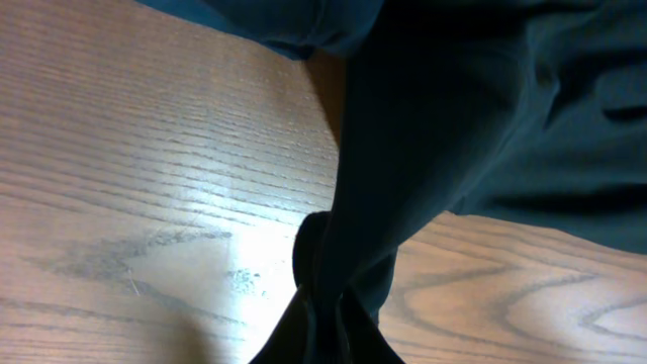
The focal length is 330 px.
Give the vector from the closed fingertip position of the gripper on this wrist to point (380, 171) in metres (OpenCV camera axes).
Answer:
(0.033, -0.040, 0.099)

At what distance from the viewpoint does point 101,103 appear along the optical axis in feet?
0.594

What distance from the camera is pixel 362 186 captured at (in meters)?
0.194

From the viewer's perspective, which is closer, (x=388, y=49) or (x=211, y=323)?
(x=388, y=49)

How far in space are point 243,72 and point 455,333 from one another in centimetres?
26.2

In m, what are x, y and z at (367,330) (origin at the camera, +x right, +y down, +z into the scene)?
(0.008, 0.029, 0.064)

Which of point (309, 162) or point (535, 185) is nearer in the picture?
point (309, 162)

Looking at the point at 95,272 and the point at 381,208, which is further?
the point at 95,272

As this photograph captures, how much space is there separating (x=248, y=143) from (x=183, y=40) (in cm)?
6.5

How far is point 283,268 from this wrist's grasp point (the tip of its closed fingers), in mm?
142

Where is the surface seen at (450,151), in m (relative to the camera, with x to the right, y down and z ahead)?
(0.073, -0.018, 0.193)

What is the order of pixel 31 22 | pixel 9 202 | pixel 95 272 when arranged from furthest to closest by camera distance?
1. pixel 95 272
2. pixel 9 202
3. pixel 31 22

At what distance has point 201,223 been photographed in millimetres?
212

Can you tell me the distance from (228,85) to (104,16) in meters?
0.069

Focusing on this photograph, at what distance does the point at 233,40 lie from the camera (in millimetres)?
181

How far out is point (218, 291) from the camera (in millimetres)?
230

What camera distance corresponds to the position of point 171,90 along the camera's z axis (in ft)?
0.604

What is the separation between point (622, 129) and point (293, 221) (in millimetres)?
236

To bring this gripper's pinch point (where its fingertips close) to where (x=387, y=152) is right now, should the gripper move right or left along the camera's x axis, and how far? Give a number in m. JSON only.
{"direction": "right", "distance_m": 0.037}

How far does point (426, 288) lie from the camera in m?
0.256

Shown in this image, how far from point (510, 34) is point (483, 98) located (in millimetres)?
44

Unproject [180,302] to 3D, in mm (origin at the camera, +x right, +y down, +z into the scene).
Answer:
(-102, 84, 229)

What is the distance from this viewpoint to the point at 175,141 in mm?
193

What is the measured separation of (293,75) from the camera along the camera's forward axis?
0.191 meters

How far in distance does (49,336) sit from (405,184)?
260mm

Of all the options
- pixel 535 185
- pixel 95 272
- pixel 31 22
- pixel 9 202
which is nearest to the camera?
pixel 31 22

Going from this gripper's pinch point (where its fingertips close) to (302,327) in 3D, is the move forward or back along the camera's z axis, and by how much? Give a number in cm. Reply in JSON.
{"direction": "back", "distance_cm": 2.9}
